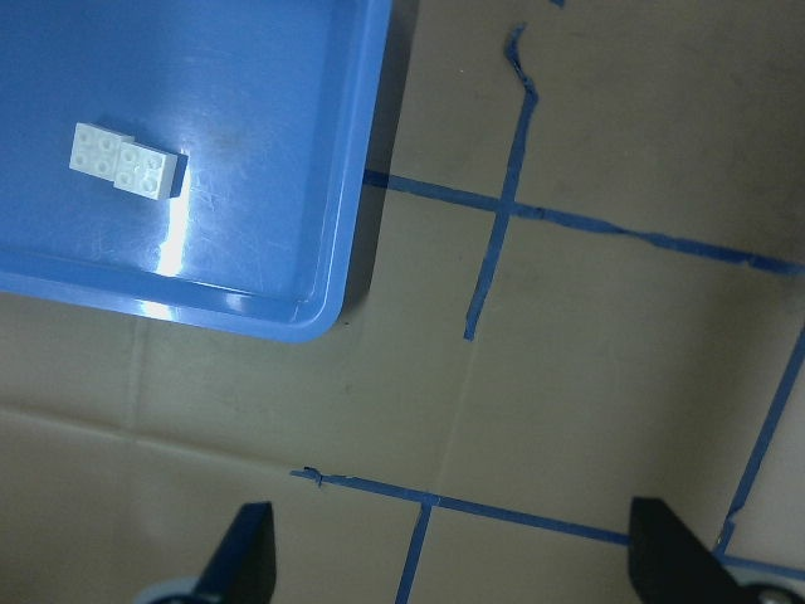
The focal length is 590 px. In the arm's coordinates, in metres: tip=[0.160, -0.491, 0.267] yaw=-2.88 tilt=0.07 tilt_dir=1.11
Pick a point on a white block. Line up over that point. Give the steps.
White block: pixel (96, 145)
Spot straight below the gripper: (438, 319)
Offset right in the picture ≈ -0.230 m
Offset up in the picture ≈ 0.130 m
Picture right, in the arm's axes = (cos(yaw), sin(yaw)) = (cos(-2.88), sin(-2.88)) = (-0.966, -0.259)
Picture up, in the arm's axes = (-sin(yaw), cos(yaw)) = (0.259, -0.966)
Move = offset right × picture right + offset up × picture up = -0.230 × (-0.966, -0.259) + 0.130 × (0.259, -0.966) = (0.256, -0.066) m
New position = tip + move = (0.160, -0.491) + (0.256, -0.066) = (0.416, -0.557) m
Distance to move = √(0.256² + (-0.066)²) = 0.264 m
Lined up before the move (within 0.02 m)? 0.264 ≥ 0.02, so no
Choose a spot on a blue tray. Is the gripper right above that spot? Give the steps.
Blue tray: pixel (258, 88)
Spot straight below the gripper: (438, 319)
Offset right in the picture ≈ -0.120 m
Offset up in the picture ≈ 0.166 m
Picture right, in the arm's axes = (cos(yaw), sin(yaw)) = (cos(-2.88), sin(-2.88)) = (-0.966, -0.259)
Picture up, in the arm's axes = (-sin(yaw), cos(yaw)) = (0.259, -0.966)
Move = offset right × picture right + offset up × picture up = -0.120 × (-0.966, -0.259) + 0.166 × (0.259, -0.966) = (0.159, -0.129) m
New position = tip + move = (0.160, -0.491) + (0.159, -0.129) = (0.319, -0.620) m
Distance to move = √(0.159² + (-0.129)²) = 0.205 m
Lined up (within 0.02 m)? 0.205 ≥ 0.02, so no
